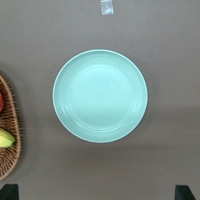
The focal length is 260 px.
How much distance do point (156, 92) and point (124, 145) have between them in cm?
13.9

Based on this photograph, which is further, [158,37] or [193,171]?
[193,171]

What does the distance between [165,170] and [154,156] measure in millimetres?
42

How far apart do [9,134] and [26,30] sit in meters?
0.222

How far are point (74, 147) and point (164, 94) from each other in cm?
23.1

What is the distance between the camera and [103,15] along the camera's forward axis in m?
0.548

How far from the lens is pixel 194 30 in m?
0.542

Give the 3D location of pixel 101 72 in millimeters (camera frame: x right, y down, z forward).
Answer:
(3, -59, 562)

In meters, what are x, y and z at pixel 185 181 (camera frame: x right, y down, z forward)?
(0.197, 0.185, 0.598)

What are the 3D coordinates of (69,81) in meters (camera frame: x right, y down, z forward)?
(-0.065, -0.039, 0.566)

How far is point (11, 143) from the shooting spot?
562mm

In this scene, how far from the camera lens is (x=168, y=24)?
0.543 m

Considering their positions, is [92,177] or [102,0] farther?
[92,177]

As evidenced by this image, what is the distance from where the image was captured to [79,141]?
59.5cm

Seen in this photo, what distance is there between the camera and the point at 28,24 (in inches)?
22.01

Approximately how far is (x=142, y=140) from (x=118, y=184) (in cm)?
11.8

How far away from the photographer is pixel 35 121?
23.34 inches

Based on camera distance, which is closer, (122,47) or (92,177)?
(122,47)

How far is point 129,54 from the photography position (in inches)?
21.98

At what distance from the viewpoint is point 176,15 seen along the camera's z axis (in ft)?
1.769

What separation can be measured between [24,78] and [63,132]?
145 mm
